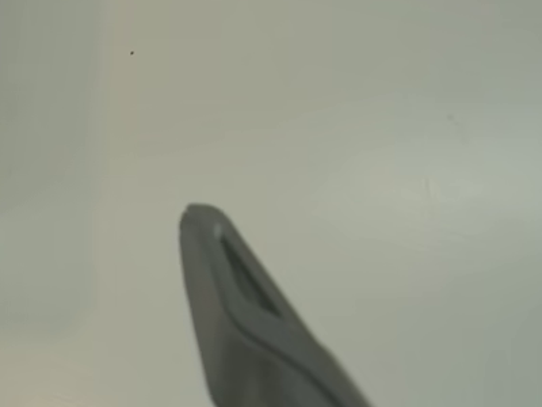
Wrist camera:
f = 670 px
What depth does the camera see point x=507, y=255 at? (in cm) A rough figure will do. 42 centimetres
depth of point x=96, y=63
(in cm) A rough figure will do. 44 centimetres
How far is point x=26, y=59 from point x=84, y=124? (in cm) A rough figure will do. 7 centimetres
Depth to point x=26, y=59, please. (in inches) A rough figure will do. 17 inches
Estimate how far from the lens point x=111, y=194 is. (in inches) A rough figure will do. 16 inches
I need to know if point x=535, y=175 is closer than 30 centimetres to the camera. no
